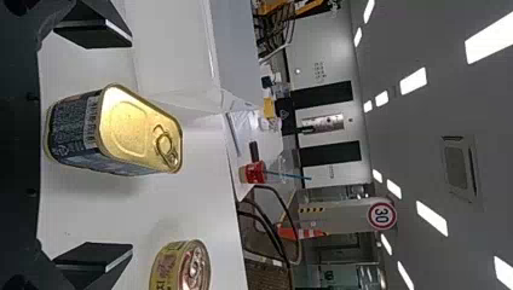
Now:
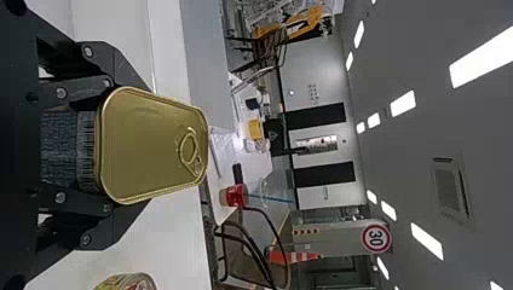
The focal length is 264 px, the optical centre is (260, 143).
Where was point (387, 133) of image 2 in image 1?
[396, 111]
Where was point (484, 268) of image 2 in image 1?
[488, 245]
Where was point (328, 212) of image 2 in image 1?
[334, 190]
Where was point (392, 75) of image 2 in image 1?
[403, 52]
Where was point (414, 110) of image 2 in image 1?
[425, 88]
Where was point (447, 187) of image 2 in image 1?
[455, 166]
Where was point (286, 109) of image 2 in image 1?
[292, 88]
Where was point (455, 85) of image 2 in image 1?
[470, 60]
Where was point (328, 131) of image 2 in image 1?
[334, 109]
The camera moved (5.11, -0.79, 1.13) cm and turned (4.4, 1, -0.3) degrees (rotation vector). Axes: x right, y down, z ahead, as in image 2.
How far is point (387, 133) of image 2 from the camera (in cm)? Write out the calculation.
Same point in image 1: (396, 111)
Lens distortion: small
Without the rotation = (396, 111) rotated by (-4.4, -1, 0.3) degrees = (390, 132)
Disparity in x = 390 - 387 = 3 px, too small to triangulate
Depth ≈ 549.8 cm
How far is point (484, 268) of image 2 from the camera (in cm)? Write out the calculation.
Same point in image 1: (488, 245)
Lens distortion: small
Without the rotation = (488, 245) rotated by (-4.4, -1, 0.3) degrees = (487, 269)
Disparity in x = 487 - 484 = 3 px, too small to triangulate
Depth ≈ 291.3 cm
